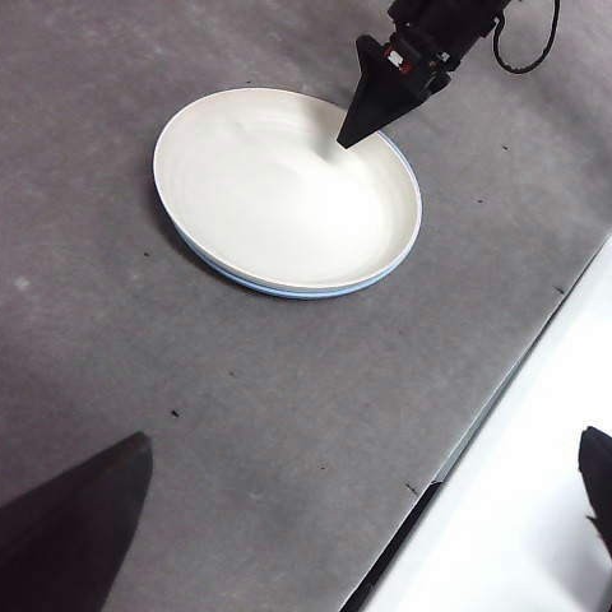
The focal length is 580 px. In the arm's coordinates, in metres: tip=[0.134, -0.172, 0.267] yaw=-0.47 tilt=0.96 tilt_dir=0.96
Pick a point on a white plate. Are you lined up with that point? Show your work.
White plate: at (284, 189)
Where the gripper would land if it went straight down: (289, 602)
Offset right in the picture: about -0.026 m
Offset up in the picture: about 0.294 m
Picture right, in the arm's axes = (cos(yaw), sin(yaw)) = (cos(-0.47), sin(-0.47)) = (0.892, -0.453)
Picture up, in the arm's axes = (-sin(yaw), cos(yaw)) = (0.453, 0.892)
Move = offset right * picture right + offset up * picture up = -0.026 * (0.892, -0.453) + 0.294 * (0.453, 0.892) = (0.110, 0.274) m
Target = tip + move = (0.134, -0.172) + (0.110, 0.274) = (0.244, 0.102) m
Length of the move = sqrt(0.110^2 + 0.274^2) = 0.295 m
Lined up (within 0.02 m)? 0.295 >= 0.02, so no
